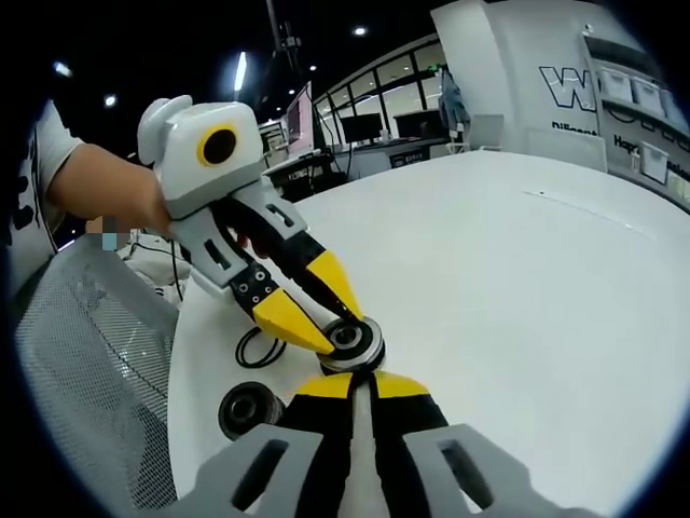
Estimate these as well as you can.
**Question:** The spot at (242, 380) is how far from the camera?
**Answer:** ~139 mm

**Question:** Need the farther of the spot at (395, 257) and the spot at (212, 125) from the camera.
**Answer:** the spot at (395, 257)

**Question:** Please report the distance between the lens and the spot at (251, 412).
**Answer:** ~97 mm

**Question:** Checking: how far is the spot at (189, 312) from my camera right now?
**Answer:** ~240 mm

**Question:** Range to the spot at (230, 308)?
**Answer:** ~227 mm

